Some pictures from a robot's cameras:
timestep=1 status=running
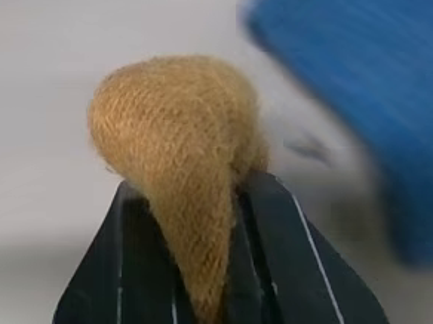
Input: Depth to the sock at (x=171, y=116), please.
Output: 7 centimeters.
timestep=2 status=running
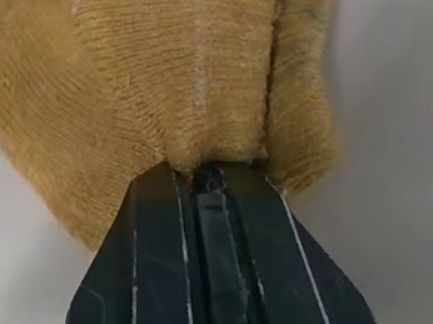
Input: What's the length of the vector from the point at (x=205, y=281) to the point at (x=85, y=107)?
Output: 4 centimeters.
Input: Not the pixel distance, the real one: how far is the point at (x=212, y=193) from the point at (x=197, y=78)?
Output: 2 centimeters.
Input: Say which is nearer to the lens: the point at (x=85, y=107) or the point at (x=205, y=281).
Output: The point at (x=205, y=281).
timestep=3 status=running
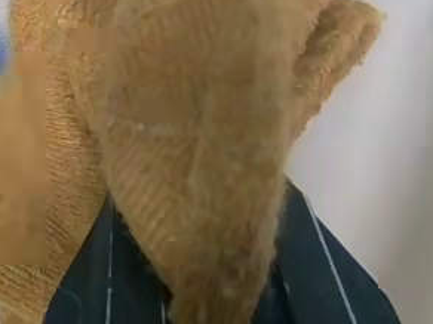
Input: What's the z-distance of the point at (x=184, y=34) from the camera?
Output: 6 centimeters.
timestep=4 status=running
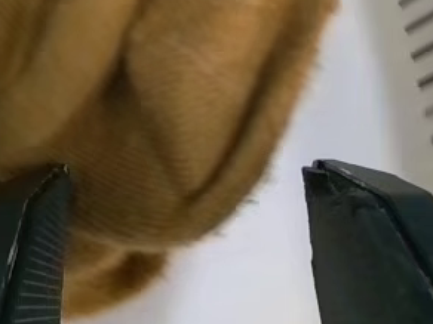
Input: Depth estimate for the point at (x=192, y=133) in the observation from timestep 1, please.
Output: 7 centimeters.
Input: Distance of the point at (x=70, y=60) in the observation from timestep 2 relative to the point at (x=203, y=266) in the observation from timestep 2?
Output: 5 centimeters.
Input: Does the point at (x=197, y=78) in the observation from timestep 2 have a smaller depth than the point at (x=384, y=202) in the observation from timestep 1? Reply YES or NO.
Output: YES.
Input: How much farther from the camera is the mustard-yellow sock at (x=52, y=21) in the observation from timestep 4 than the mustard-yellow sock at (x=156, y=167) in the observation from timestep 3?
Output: 3 centimeters.
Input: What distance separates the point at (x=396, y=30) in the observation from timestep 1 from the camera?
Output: 14 centimeters.
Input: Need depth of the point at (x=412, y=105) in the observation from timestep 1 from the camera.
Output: 13 centimeters.
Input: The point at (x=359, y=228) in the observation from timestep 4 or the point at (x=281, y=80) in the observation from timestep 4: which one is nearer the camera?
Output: The point at (x=359, y=228) in the observation from timestep 4.
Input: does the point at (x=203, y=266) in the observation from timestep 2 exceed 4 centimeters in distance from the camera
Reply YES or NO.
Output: YES.
